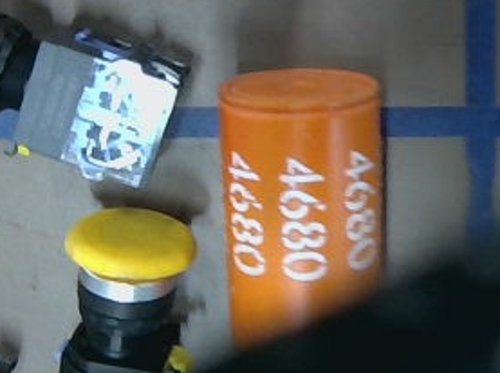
the yellow-capped button at (116, 242) distance from lens: 248 mm
the yellow-capped button at (116, 242) measured length: 38 mm
